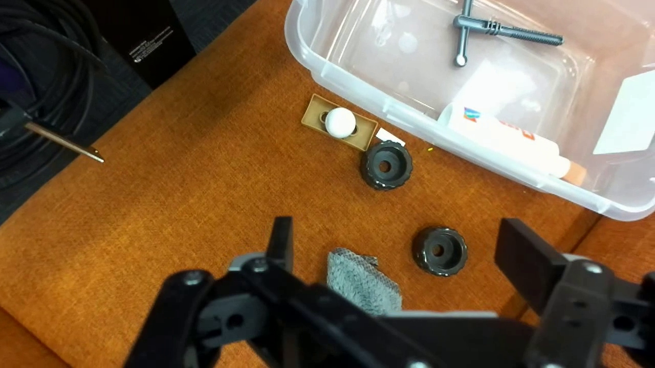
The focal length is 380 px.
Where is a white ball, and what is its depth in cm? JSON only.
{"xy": [340, 122], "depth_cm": 43.3}
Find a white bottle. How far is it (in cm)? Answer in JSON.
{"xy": [504, 138], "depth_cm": 42.4}
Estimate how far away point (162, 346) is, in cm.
8.3
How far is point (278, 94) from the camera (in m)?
0.461
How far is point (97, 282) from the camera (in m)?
0.414
